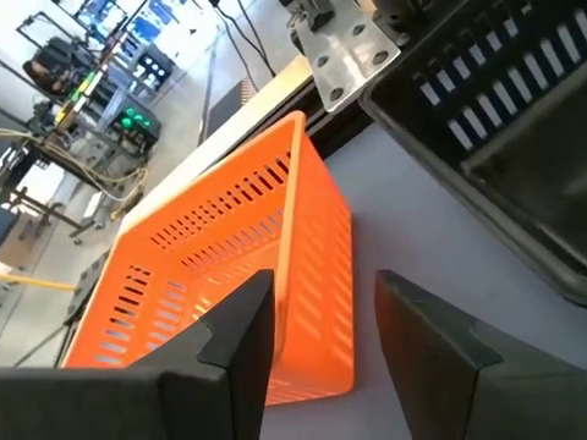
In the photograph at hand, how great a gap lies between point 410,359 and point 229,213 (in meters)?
0.165

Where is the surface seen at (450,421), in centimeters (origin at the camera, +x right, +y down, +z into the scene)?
(2.6, 3.4, 6.6)

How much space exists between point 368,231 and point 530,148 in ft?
0.231

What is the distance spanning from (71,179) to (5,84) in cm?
97.7

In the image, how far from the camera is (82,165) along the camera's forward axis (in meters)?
3.506

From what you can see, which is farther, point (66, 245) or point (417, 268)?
point (66, 245)

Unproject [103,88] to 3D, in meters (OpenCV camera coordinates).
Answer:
(-1.833, -1.266, 3.777)

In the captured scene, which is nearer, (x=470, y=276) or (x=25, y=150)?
(x=470, y=276)

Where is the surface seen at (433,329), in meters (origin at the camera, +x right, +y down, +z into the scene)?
(0.025, 0.020, 0.071)

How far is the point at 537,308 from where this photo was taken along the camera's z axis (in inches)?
4.50

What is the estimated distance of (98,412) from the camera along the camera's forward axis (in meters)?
0.035

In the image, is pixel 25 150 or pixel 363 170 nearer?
pixel 363 170

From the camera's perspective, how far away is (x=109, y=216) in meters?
3.461

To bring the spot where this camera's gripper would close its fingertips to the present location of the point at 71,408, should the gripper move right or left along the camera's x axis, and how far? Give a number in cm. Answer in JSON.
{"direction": "left", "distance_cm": 2.9}

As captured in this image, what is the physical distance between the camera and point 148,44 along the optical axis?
13.748ft

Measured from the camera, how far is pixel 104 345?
0.214 meters

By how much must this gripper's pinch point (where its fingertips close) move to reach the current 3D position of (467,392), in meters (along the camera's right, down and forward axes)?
(0.018, 0.006, -0.049)

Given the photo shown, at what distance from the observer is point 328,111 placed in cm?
23.6

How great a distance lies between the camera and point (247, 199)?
222 millimetres

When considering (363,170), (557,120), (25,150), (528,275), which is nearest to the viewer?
(528,275)

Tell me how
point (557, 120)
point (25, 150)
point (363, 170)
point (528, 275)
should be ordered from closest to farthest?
1. point (528, 275)
2. point (557, 120)
3. point (363, 170)
4. point (25, 150)

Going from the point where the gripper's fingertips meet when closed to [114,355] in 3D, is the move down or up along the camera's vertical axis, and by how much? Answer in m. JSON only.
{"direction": "down", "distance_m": 0.055}

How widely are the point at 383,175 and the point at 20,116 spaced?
169.21 inches

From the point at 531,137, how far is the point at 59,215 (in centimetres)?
408.5

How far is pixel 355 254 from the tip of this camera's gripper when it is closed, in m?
0.070

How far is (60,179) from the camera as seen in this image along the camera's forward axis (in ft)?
11.921

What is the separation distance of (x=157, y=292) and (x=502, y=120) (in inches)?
8.42
